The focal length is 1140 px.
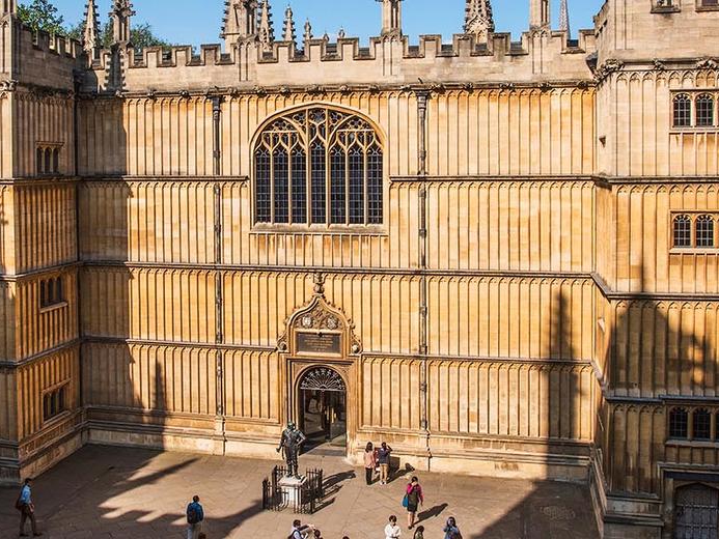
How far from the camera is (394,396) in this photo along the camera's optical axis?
85.3 feet

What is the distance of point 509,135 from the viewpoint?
81.1 feet

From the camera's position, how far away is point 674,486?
71.5 ft

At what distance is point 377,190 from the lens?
25804mm

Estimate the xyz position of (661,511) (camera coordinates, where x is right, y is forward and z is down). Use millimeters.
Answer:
(5624, 21794, 4538)

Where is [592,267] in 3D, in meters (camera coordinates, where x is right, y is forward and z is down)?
(4.89, 24.40, -0.03)

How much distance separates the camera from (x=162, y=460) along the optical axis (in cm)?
2642

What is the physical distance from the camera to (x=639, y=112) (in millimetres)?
21030

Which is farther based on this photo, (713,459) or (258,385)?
(258,385)

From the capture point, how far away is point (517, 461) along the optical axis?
1001 inches

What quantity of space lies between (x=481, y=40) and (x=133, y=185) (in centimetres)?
865

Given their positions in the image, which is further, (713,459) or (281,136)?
(281,136)

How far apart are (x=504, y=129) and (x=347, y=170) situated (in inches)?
144

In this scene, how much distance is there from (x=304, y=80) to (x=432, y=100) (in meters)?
2.95

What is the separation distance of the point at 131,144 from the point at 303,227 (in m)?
4.54

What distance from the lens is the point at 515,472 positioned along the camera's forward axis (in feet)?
83.6

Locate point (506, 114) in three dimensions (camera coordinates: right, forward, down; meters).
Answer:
(3.13, 24.69, -3.32)

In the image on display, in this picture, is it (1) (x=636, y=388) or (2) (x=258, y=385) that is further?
(2) (x=258, y=385)

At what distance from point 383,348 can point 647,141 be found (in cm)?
793

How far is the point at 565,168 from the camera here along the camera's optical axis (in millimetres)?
24471

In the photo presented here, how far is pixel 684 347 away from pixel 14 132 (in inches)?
555
